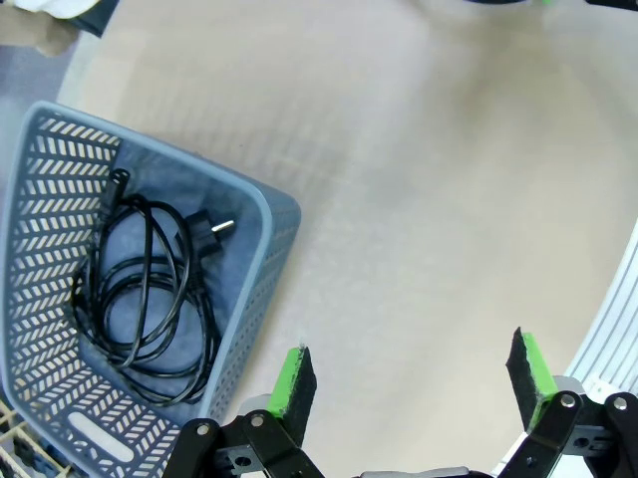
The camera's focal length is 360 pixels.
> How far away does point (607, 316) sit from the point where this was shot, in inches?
Somewhere near 10.4 in.
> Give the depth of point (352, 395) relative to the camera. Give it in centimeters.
About 31.5 cm from the camera.
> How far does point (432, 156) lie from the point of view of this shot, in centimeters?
It's 28.0 cm away.
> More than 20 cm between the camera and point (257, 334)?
yep
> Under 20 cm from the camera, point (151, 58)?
nope
